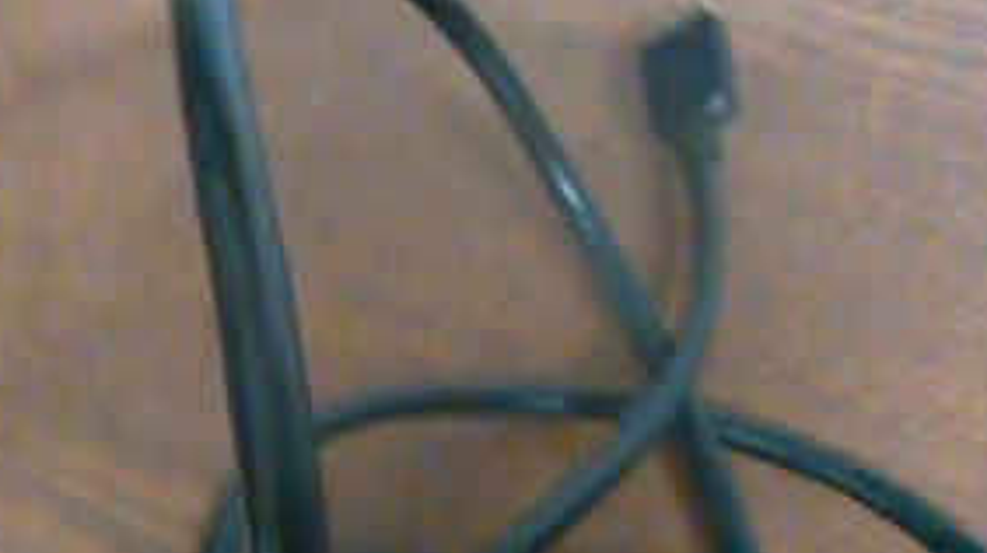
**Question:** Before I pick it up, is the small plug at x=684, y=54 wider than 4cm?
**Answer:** No

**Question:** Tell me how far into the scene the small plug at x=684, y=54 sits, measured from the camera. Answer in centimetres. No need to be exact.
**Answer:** 23cm

